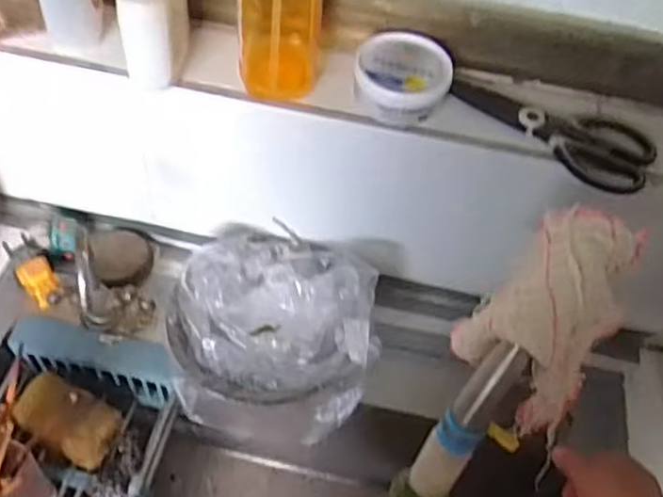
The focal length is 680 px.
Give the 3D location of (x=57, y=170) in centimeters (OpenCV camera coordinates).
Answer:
(-32.3, -9.2, 80.3)

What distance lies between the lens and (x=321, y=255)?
762 millimetres

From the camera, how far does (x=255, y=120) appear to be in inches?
30.10

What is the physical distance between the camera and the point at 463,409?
0.424 metres

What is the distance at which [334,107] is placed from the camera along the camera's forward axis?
2.157 ft

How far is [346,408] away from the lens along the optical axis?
720mm

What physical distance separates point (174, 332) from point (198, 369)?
4.9 cm

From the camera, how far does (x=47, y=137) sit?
775 millimetres

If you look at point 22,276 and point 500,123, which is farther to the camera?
point 22,276

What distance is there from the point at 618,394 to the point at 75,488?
601 mm

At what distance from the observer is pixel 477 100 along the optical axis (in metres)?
0.660

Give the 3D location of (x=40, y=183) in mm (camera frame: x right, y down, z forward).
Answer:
(-348, -78, 812)

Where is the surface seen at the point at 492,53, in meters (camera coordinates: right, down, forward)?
(0.157, -0.192, 0.674)

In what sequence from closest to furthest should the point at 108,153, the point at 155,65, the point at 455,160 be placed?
the point at 155,65 < the point at 455,160 < the point at 108,153

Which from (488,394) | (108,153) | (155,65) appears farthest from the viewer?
(108,153)

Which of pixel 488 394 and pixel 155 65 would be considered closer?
pixel 488 394

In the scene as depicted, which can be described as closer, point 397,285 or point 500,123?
point 500,123

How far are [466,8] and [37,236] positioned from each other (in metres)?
0.541

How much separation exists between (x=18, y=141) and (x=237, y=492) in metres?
0.514

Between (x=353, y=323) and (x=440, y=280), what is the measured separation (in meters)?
0.131

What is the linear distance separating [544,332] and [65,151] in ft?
1.978

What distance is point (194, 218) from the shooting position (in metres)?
0.816

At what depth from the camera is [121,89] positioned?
749 mm
